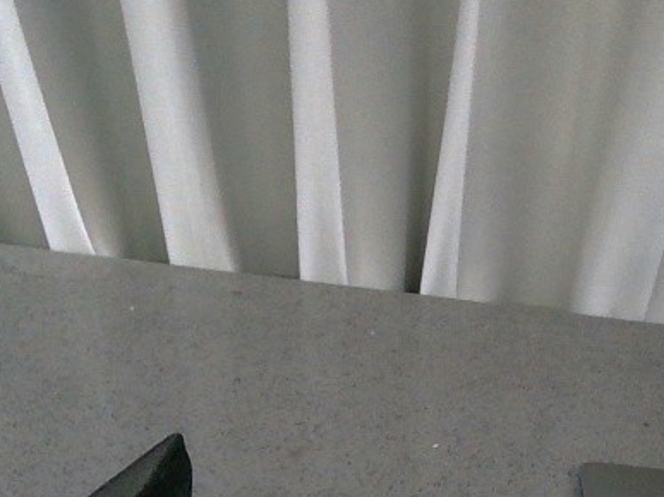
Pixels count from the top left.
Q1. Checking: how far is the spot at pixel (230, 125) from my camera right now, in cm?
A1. Roughly 66.8 centimetres

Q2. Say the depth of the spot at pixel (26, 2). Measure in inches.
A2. Roughly 24.9 inches

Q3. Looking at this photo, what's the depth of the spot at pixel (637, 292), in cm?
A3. Roughly 63.2 centimetres

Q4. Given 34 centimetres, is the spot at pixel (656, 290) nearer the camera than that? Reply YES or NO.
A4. NO

